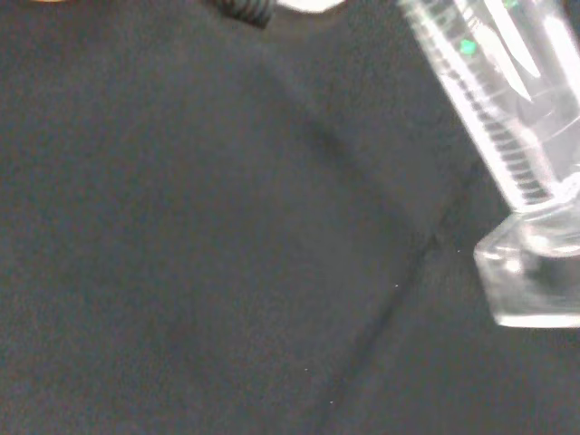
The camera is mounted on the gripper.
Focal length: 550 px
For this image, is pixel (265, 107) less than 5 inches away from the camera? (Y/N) N
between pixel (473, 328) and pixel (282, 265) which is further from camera pixel (473, 328)
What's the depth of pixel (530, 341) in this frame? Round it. about 12 inches
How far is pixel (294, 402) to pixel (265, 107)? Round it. about 5 inches
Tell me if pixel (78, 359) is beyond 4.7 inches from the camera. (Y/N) Y
